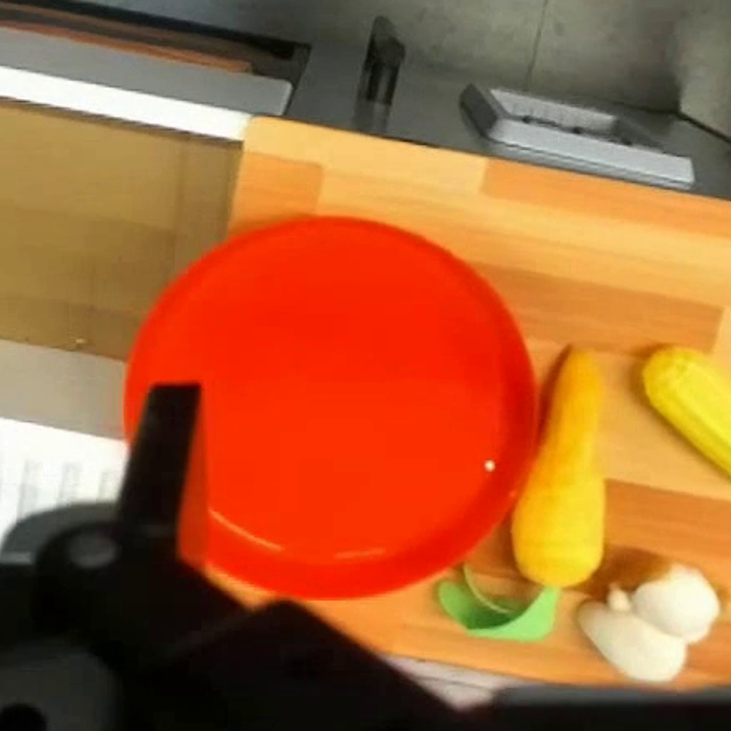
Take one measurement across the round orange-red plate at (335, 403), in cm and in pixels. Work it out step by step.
True span ≈ 18.4 cm
Edge pixels: (250, 229), (418, 582)
Span in pixels = √((418 − 250)² + (582 − 229)²) = 391 px
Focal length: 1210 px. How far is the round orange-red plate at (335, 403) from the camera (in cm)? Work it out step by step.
Depth = focal length × true span ÷ span in pixels = 1210 × 18.4 ÷ 391 = 56.9 cm
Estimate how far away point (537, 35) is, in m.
1.150
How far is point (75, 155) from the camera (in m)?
0.637
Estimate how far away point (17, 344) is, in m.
0.670
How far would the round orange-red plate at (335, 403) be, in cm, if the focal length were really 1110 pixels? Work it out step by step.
Depth = focal length × true span ÷ span in pixels = 1110 × 18.4 ÷ 391 = 52.2 cm
